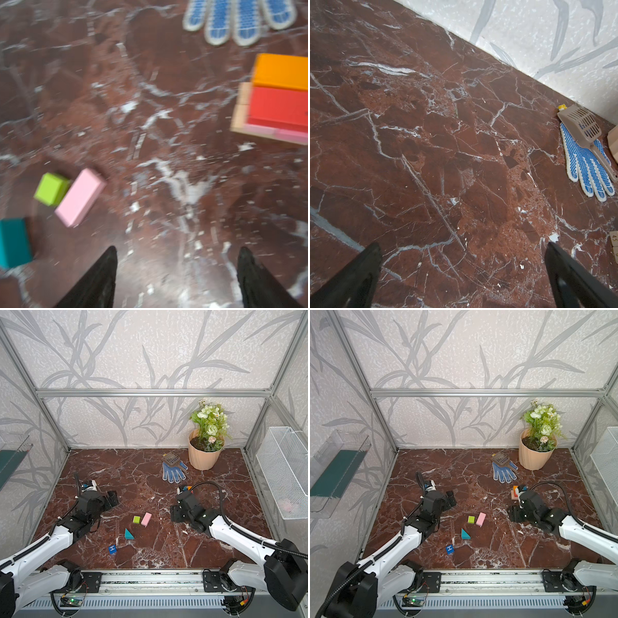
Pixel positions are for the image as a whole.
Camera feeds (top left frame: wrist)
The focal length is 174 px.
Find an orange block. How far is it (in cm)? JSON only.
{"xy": [292, 72], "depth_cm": 15.0}
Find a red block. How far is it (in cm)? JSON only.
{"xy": [288, 109], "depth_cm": 14.5}
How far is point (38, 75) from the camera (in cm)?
29.4
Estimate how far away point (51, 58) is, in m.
0.29
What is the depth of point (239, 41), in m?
0.21
